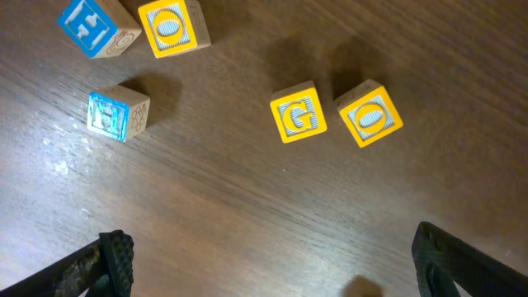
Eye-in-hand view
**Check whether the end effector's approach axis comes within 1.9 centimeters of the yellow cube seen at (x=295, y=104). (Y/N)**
N.

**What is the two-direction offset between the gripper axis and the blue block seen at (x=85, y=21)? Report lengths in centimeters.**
11.2 centimeters left, 7.1 centimeters up.

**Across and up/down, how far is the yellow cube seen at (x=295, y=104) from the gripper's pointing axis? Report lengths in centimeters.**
2.0 centimeters right, 2.2 centimeters up.

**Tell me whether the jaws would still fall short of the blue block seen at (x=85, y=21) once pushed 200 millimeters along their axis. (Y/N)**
N.

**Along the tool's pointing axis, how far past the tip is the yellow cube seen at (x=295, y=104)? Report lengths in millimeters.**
95 millimeters.

